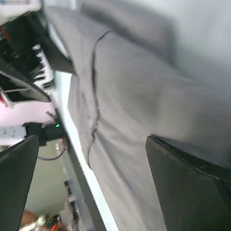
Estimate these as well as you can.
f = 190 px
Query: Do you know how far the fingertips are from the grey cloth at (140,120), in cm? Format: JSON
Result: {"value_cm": 4}
